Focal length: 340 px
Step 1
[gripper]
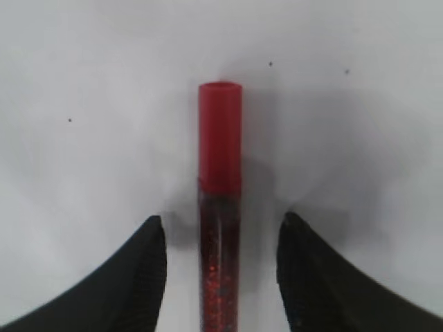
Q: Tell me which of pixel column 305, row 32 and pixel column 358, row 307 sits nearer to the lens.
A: pixel column 358, row 307
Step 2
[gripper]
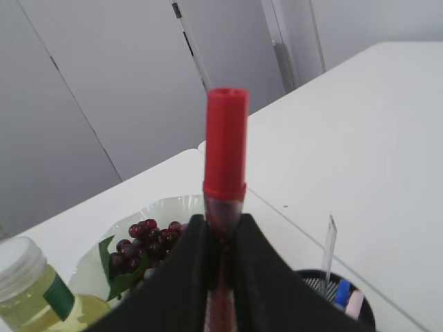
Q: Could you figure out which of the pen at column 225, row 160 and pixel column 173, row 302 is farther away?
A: the pen at column 225, row 160
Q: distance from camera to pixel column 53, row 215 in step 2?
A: 123.3 centimeters
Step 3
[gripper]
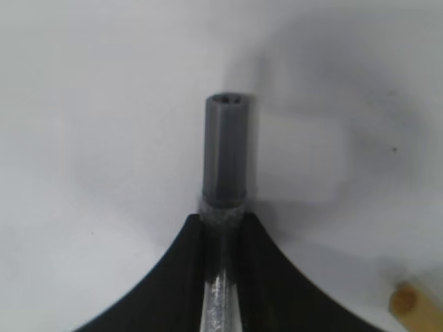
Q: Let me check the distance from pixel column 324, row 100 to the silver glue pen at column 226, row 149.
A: 3.0 centimeters
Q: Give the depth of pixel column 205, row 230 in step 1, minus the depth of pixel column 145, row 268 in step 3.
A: -2.1 centimeters
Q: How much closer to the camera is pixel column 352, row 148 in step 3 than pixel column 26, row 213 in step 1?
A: 3.8 centimeters
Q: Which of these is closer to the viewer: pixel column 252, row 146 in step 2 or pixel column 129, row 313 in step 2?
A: pixel column 129, row 313 in step 2
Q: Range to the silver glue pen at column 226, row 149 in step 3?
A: 9.5 centimeters
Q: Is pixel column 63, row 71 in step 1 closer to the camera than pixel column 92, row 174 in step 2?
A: yep
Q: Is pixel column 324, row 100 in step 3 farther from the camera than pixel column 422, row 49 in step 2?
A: nope
